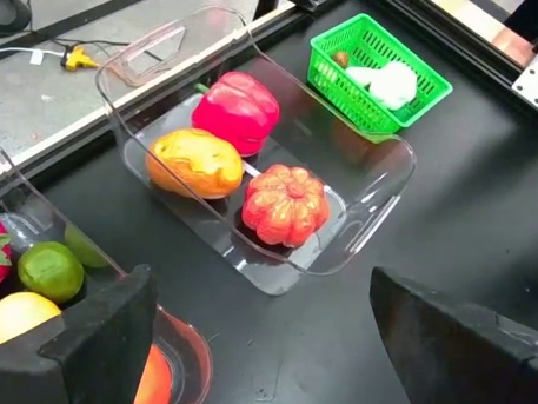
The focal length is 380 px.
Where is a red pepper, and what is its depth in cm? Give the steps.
Pixel: (237, 111)
Opposite edges: (207, 92), (270, 131)
Size in the image = sqrt((270 - 207)^2 + (131 - 92)^2) = 74 px
Actual size ≈ 7.3 cm
Distance = focal length * actual size / size in the image = 380 * 7.3 / 74 = 37.5 cm
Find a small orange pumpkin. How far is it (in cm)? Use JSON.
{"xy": [286, 205], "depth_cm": 34.0}
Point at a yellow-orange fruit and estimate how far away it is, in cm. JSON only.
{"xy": [194, 164], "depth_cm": 34.5}
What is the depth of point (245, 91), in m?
0.375
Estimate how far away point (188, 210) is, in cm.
36.6
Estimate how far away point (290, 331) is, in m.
0.354
